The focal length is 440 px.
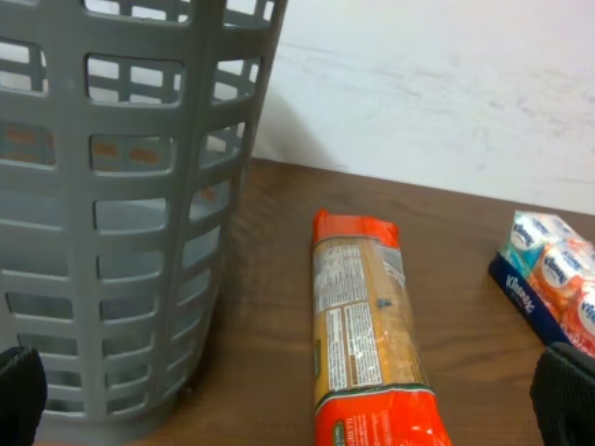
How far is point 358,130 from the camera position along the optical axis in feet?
1.996

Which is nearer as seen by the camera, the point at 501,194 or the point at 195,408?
the point at 195,408

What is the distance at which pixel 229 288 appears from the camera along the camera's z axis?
1.240 feet

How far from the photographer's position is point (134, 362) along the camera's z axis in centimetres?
20.2

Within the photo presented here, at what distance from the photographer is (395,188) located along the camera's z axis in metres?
0.621

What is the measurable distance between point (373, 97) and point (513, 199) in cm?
27.0

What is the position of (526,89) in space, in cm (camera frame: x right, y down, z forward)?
(29.8, -17.4, 57.5)

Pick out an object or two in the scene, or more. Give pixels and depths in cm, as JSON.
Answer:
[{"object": "basket", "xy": [150, 239], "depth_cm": 16.0}]

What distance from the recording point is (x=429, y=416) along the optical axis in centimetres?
24.4

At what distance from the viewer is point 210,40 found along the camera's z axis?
124 millimetres

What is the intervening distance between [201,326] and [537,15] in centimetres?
54.5

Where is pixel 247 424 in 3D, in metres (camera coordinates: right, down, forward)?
(-0.031, 0.125, 0.272)

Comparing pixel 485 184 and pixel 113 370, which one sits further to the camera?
pixel 485 184

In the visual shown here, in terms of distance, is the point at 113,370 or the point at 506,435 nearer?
the point at 113,370

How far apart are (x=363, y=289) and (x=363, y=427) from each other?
121mm

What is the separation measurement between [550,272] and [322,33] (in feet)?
1.214

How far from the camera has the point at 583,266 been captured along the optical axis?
37.5cm

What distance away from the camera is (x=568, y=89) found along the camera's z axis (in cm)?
57.5
